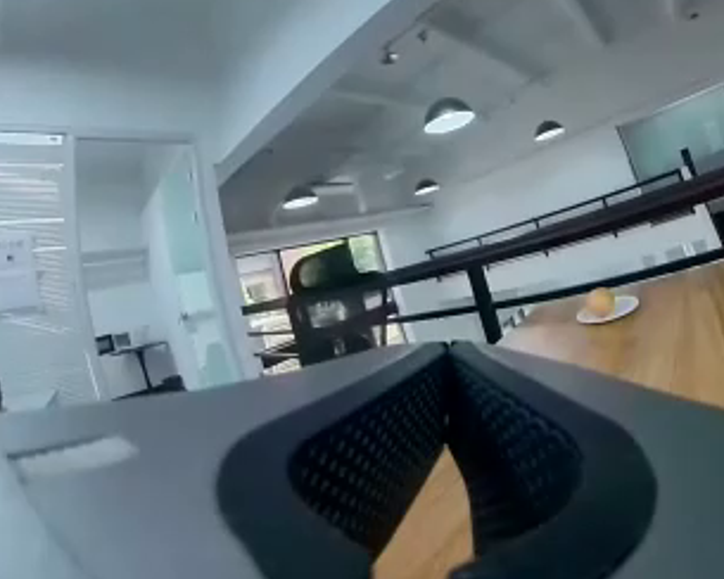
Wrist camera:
Find the distance between the point at (131, 321) and the camera. Measure in centimetres. Answer in JSON.

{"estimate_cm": 486}

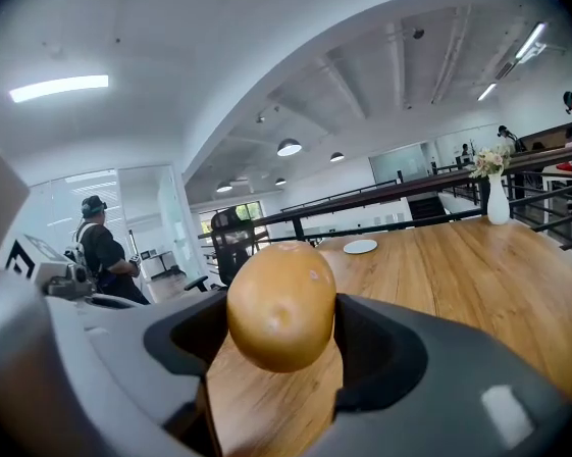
Find the distance between the food at (281, 305) and the camera. Measure in centimetres. Answer in JSON.

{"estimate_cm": 7}

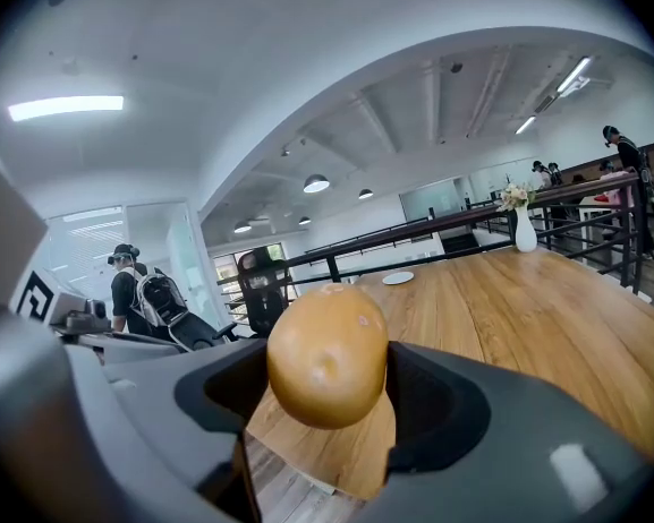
Find the distance between the point at (357, 119) and the camera. Measure in centimetres. Answer in JSON.

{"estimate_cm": 323}

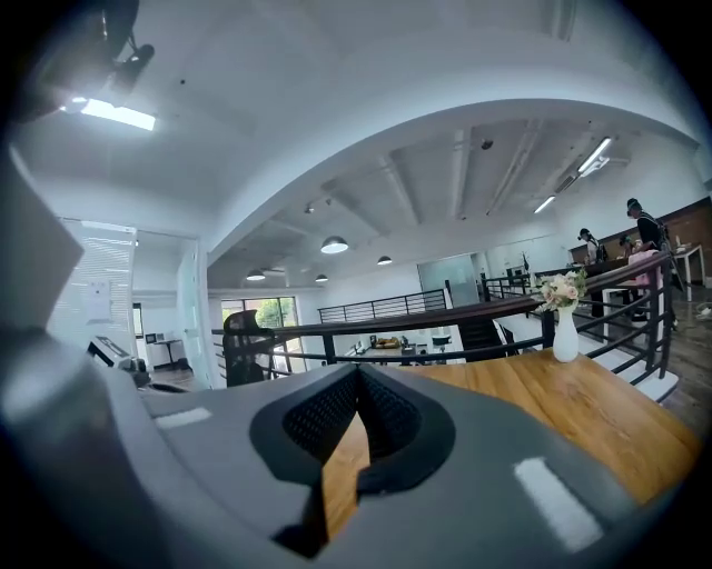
Find the distance between the point at (336, 186) and the camera. Measure in centimetres. Answer in JSON.

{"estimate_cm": 332}

